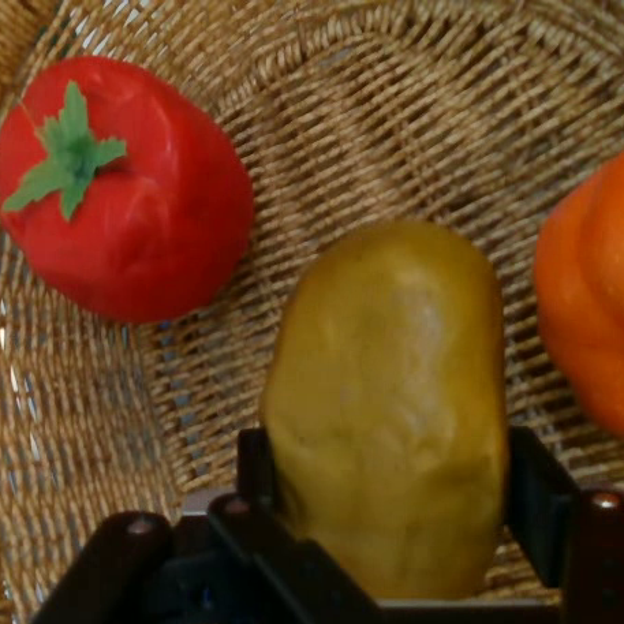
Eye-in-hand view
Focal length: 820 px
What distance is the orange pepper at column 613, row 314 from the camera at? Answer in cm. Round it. Around 16 centimetres.
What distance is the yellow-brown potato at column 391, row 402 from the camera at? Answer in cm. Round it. Around 16 centimetres.
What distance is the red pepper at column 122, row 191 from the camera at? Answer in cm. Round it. Around 21 centimetres.
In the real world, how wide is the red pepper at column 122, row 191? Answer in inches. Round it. Around 3 inches.
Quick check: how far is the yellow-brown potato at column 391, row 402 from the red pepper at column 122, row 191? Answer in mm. Around 93 millimetres.
